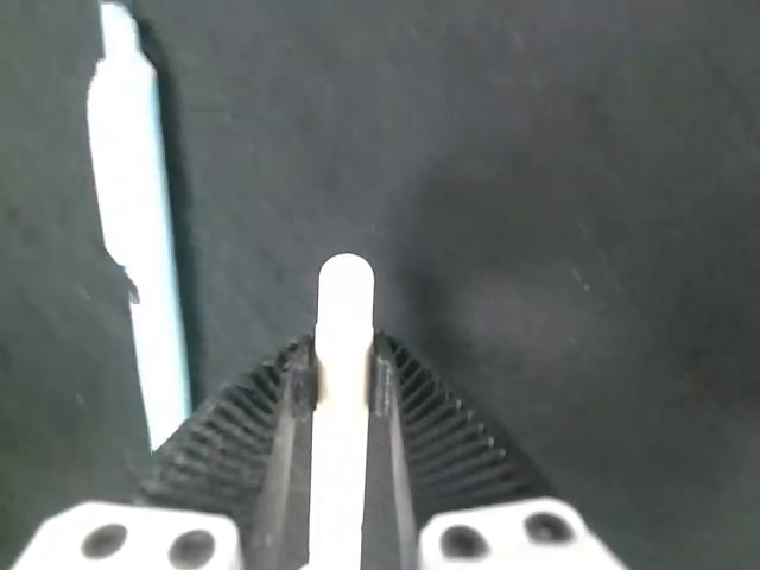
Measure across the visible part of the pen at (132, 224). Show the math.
Physical span ≈ 1.8 cm
Endpoints: (102, 228), (171, 220)
Span in the image = √((171 − 102)² + (228 − 220)²) = 69 px
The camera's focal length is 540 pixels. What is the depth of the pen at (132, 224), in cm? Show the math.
Depth = focal length × physical span / span in the image = 540 × 1.8 / 69 = 14.1 cm
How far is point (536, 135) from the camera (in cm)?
12.6
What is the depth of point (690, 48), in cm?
11.6
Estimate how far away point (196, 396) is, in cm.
16.6
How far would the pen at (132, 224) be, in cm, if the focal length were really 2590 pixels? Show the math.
Depth = focal length × physical span / span in the image = 2590 × 1.8 / 69 = 67.6 cm
